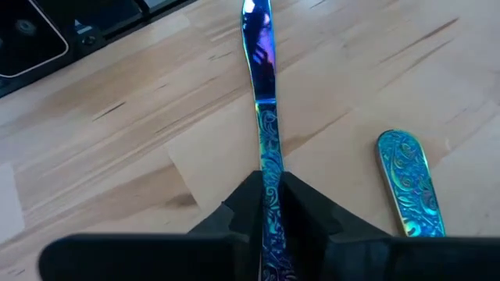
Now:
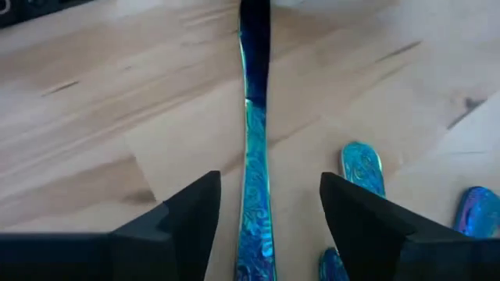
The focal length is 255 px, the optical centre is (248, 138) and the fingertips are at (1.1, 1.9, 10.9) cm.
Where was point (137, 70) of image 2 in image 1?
[171, 87]
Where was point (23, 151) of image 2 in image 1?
[82, 168]
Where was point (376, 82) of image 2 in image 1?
[410, 67]
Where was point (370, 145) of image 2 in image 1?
[409, 132]
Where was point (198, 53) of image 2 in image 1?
[224, 64]
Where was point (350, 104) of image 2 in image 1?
[382, 93]
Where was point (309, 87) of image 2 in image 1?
[335, 82]
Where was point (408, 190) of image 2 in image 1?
[458, 176]
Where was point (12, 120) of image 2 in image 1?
[70, 143]
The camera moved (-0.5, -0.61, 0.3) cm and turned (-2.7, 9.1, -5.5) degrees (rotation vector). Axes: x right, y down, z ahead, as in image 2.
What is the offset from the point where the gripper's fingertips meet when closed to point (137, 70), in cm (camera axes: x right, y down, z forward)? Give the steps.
Match in image 1: (171, 87)
Lens distortion: small
With the camera's turn undone = (171, 87) rotated by (2.7, -9.1, 5.5) degrees = (129, 61)
Disparity in y = 61 - 70 = -9 px, too small to triangulate
Estimated depth ≈ 14.0 cm
Right of the camera = (x - centre x) · depth / focal length = (137 - 248) · 14.0 / 255 = -6.1 cm
Down from the camera = (y - centre y) · depth / focal length = (70 - 138) · 14.0 / 255 = -3.7 cm
From the fingertips = (right, down, depth) - fingertips = (-6.1, -3.7, 14.0) - (1.1, 1.9, 10.9) = (-7.2, -5.6, 3.1) cm
If I closed now, would that point be between the fingertips? no
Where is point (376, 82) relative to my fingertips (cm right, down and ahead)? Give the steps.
Match in image 1: (410, 67)
Lens distortion: small
With the camera's turn undone = (410, 67) rotated by (2.7, -9.1, 5.5) degrees = (366, 73)
Disparity in x = 366 - 376 = -10 px
Pixels from centre = 366 - 248 = 118 px
Depth = (focal length · move right - pixels from centre · move ahead) / disparity = (255 · (-0.5) - 118 · 0.3) / (-10) = (-127.5 - 35.4) / (-10) = -162.9 / (-10) = 16.3 cm
Right of the camera = (x - centre x) · depth / focal length = (376 - 248) · 16.3 / 255 = 8.2 cm
Down from the camera = (y - centre y) · depth / focal length = (82 - 138) · 16.3 / 255 = -3.6 cm
From the fingertips = (right, down, depth) - fingertips = (8.2, -3.6, 16.3) - (1.1, 1.9, 10.9) = (7.1, -5.5, 5.4) cm
If I closed now, would that point be between the fingertips? no
